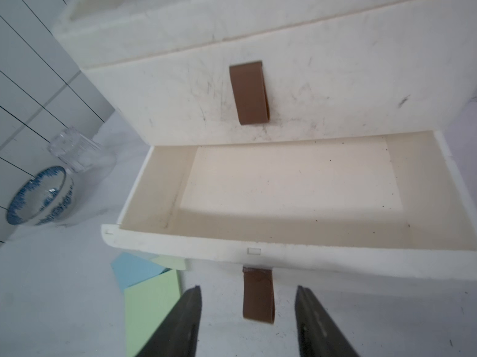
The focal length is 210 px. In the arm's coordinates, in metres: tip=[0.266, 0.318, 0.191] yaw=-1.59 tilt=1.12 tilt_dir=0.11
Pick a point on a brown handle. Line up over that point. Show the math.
Brown handle: at (258, 294)
Going straight down, the gripper lands at: (270, 314)
Error right in the picture ≈ -0.006 m
Error up in the picture ≈ 0.010 m
Picture right, in the arm's axes = (cos(yaw), sin(yaw)) = (cos(-1.59), sin(-1.59)) = (-0.019, -1.000)
Picture up, in the arm's axes = (-sin(yaw), cos(yaw)) = (1.000, -0.019)
Move = error right × picture right + error up × picture up = -0.006 × (-0.019, -1.000) + 0.010 × (1.000, -0.019) = (0.010, 0.006) m
Target = tip + move = (0.266, 0.318) + (0.010, 0.006) = (0.276, 0.324) m
Length of the move = √(0.010² + 0.006²) = 0.012 m
Lined up before the move (within 0.02 m)? 0.012 < 0.02, so yes
